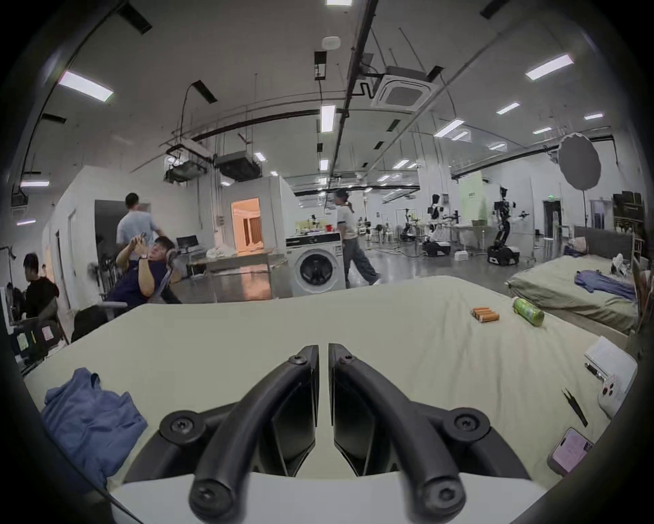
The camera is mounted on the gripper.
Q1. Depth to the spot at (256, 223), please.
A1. Measured from the camera, the spot at (256, 223) is 705.0 centimetres away.

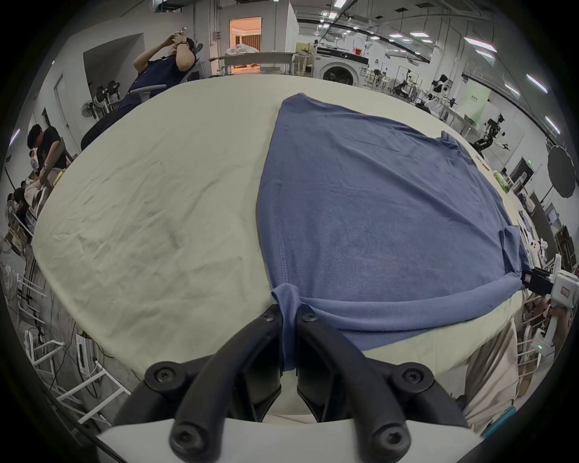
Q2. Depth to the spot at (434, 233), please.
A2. Measured from the camera, the spot at (434, 233) is 17.8 centimetres away.

